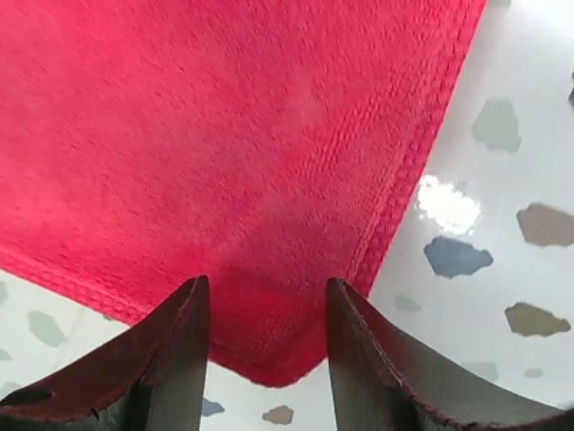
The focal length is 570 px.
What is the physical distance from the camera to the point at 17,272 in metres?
0.172

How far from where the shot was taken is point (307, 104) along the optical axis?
5.61 inches

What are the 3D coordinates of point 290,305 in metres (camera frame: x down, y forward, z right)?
(0.026, 0.165, 0.001)

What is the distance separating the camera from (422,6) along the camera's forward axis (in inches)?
5.15

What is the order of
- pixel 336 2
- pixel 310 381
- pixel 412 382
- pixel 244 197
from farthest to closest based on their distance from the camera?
1. pixel 310 381
2. pixel 244 197
3. pixel 336 2
4. pixel 412 382

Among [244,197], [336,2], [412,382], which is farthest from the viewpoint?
[244,197]

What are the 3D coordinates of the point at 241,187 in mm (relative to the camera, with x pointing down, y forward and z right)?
(-8, 153, -12)

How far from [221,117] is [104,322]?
0.276 ft

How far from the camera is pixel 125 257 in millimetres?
165

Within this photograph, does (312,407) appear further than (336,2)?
Yes

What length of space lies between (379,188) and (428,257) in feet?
0.090

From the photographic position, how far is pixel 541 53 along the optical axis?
0.135 m

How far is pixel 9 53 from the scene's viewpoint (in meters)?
0.144

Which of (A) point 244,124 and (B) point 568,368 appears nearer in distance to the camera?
(A) point 244,124

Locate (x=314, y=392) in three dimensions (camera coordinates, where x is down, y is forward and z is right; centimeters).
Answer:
(5.9, 18.7, 0.9)

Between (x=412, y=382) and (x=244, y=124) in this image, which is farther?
(x=244, y=124)

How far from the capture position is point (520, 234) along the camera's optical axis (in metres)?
0.155

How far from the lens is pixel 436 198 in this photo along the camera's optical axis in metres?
0.154

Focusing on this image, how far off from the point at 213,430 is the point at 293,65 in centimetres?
13.2

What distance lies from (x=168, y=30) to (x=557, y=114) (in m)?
0.098

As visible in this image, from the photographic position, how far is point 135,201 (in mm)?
158

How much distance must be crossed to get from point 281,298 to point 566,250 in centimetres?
8.0
